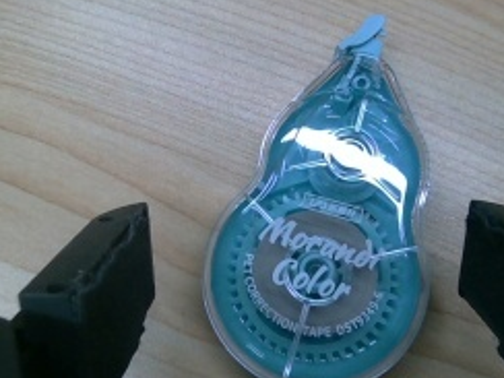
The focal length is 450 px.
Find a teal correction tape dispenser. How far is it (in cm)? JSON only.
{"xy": [319, 288], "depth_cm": 10.0}
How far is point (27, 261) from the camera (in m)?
0.119
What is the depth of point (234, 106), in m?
0.127
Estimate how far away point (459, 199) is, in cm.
12.0
